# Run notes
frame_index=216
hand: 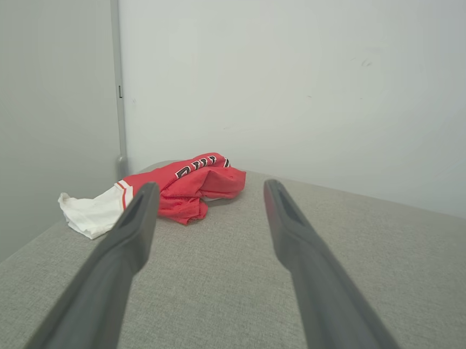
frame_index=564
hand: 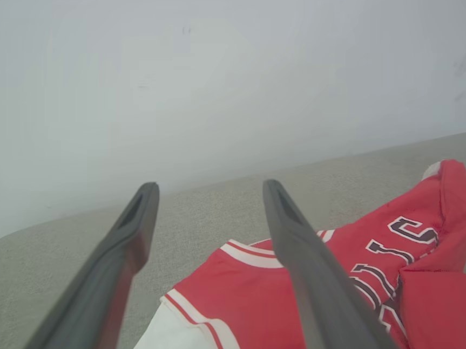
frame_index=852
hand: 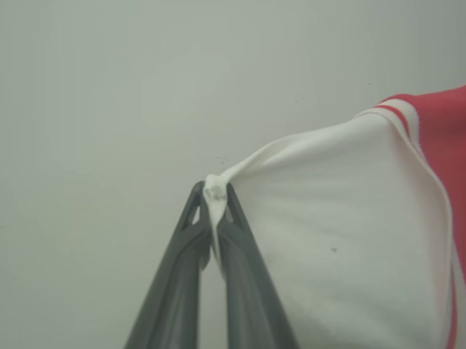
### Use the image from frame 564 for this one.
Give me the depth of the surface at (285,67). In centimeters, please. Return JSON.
{"estimate_cm": 57.7}

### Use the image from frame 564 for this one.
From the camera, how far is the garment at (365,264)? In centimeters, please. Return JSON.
{"estimate_cm": 24.5}

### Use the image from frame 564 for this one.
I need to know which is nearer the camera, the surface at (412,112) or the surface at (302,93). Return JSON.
{"estimate": "surface at (302,93)"}

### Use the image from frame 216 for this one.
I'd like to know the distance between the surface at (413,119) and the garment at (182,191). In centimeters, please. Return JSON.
{"estimate_cm": 58.2}

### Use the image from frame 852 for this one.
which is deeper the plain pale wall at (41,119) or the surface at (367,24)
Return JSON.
{"estimate": "surface at (367,24)"}

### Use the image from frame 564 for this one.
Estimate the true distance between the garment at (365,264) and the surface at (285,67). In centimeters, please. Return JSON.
{"estimate_cm": 45.9}

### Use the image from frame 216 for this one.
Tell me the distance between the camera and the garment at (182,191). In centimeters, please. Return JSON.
{"estimate_cm": 36.2}

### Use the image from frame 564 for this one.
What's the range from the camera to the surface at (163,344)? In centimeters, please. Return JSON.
{"estimate_cm": 22.6}

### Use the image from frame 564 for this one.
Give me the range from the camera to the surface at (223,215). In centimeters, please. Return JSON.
{"estimate_cm": 38.8}

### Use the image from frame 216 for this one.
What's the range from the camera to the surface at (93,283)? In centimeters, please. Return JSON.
{"estimate_cm": 6.2}

